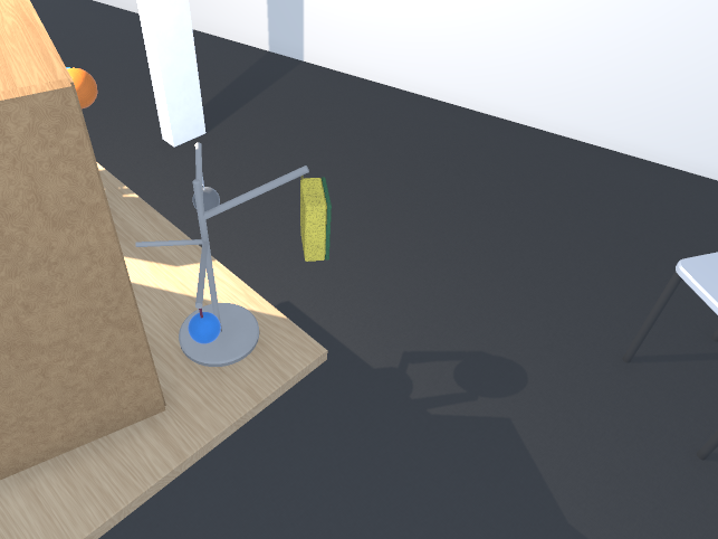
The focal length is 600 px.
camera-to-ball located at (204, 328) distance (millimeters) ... 772
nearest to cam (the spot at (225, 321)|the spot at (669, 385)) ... spot at (225, 321)
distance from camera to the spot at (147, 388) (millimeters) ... 885
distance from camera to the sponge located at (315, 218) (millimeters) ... 822
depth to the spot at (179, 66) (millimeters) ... 2703
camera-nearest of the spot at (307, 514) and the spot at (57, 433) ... spot at (57, 433)
